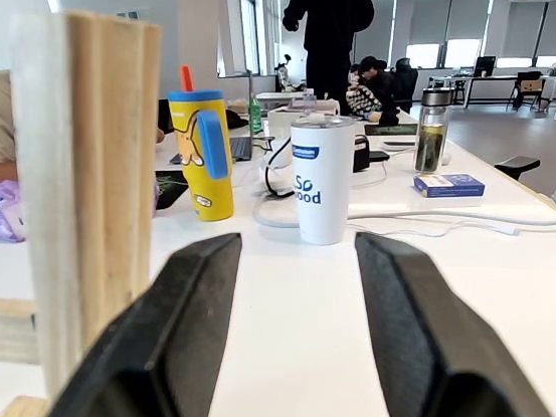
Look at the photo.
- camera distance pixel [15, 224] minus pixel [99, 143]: 35.3 centimetres
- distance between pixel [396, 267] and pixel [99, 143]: 8.5 centimetres
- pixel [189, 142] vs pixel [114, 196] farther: Pixel [189, 142]
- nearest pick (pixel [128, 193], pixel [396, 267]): Pixel [396, 267]
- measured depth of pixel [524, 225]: 40.7 centimetres
